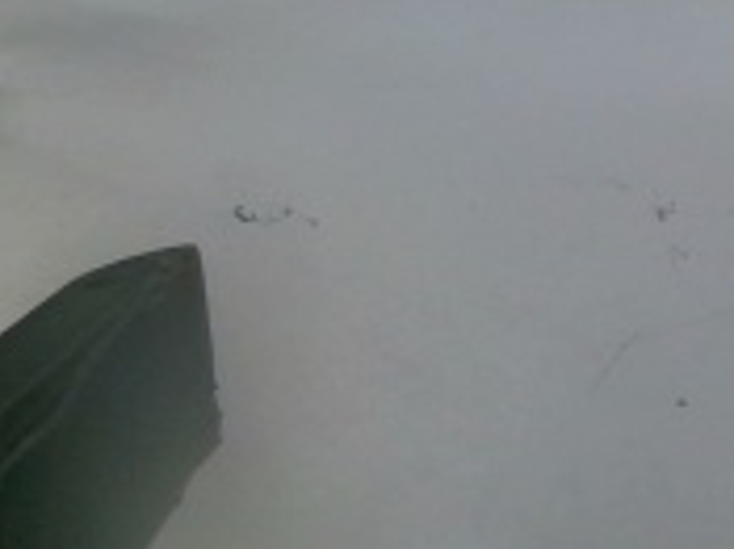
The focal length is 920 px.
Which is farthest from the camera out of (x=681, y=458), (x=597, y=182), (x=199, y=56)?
(x=199, y=56)

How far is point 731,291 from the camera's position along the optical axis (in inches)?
9.11

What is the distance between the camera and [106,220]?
12.09 inches

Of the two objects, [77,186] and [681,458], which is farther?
[77,186]

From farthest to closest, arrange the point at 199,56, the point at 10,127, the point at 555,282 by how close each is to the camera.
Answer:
the point at 199,56 → the point at 10,127 → the point at 555,282

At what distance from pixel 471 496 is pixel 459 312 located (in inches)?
2.55

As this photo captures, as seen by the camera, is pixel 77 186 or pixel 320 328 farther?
pixel 77 186

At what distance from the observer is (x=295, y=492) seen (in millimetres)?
194

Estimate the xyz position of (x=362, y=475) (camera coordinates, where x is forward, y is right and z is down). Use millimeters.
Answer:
(195, 0, 41)

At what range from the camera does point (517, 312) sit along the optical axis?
9.32 inches

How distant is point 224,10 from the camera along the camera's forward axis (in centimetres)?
50.0

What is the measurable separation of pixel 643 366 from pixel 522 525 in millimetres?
56

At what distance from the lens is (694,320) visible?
0.22m

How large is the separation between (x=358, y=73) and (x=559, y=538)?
0.881 ft

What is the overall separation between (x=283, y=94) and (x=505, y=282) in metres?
0.17

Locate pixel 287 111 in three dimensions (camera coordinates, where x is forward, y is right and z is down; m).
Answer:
(0.370, -0.029, -0.065)

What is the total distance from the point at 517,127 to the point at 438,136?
3.0cm

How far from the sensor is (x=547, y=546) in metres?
0.17

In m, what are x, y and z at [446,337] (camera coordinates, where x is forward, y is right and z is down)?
(0.232, 0.021, 0.016)

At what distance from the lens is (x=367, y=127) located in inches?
13.76

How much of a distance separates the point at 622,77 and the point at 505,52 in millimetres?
61

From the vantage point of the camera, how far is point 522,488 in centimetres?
18.6
